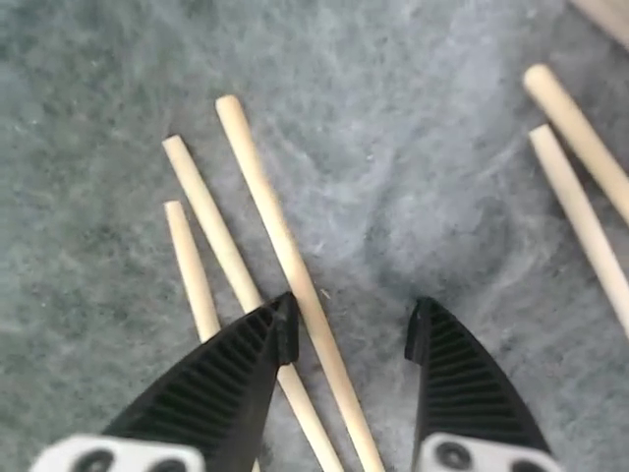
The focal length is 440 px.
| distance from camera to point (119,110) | 10.6 cm. |
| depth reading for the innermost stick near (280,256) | 11.4 cm. |
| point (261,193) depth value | 11.1 cm. |
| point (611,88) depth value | 10.4 cm. |
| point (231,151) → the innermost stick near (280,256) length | 2.9 cm. |
